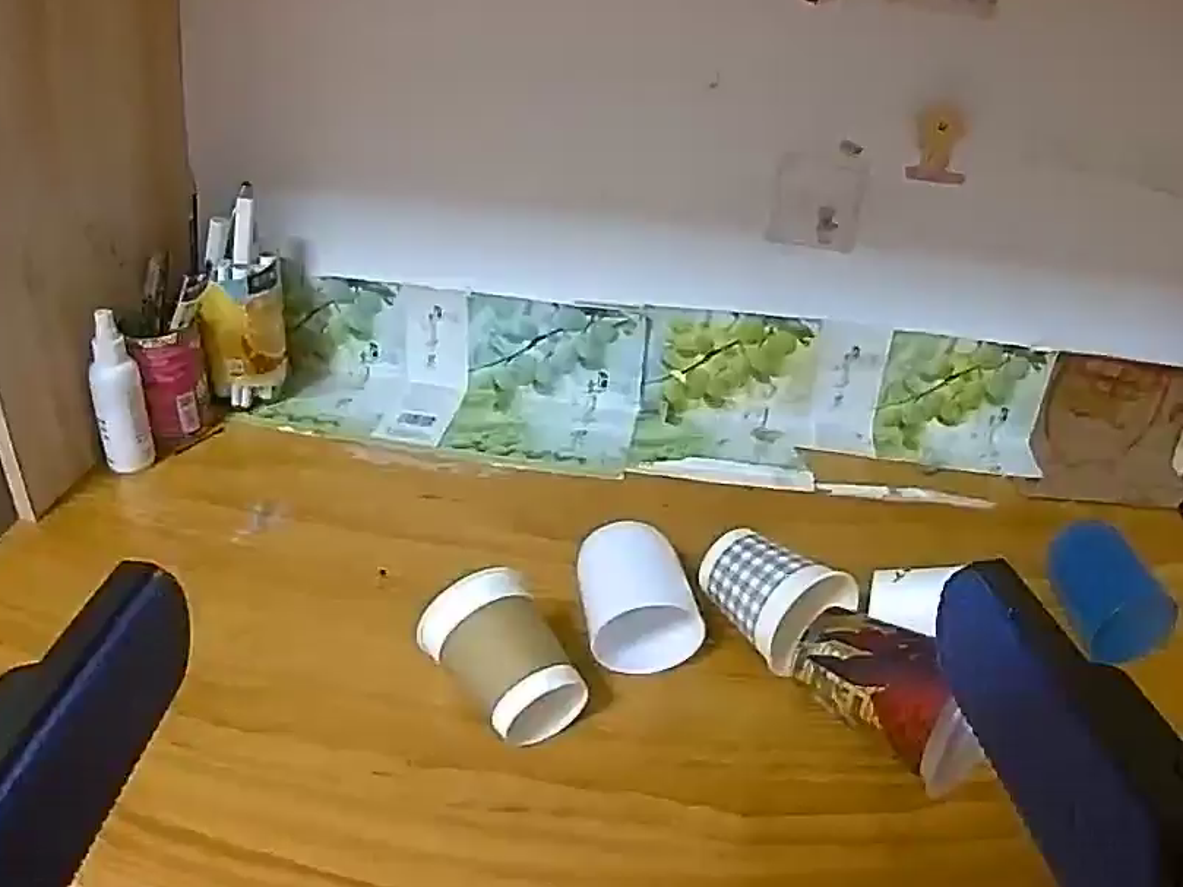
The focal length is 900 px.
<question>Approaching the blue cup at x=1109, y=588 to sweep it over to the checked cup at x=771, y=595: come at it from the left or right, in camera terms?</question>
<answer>right</answer>
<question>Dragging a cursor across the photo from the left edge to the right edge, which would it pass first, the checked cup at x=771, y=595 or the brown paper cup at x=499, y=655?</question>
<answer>the brown paper cup</answer>
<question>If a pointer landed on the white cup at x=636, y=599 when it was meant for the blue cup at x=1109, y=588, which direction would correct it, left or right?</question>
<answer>right</answer>
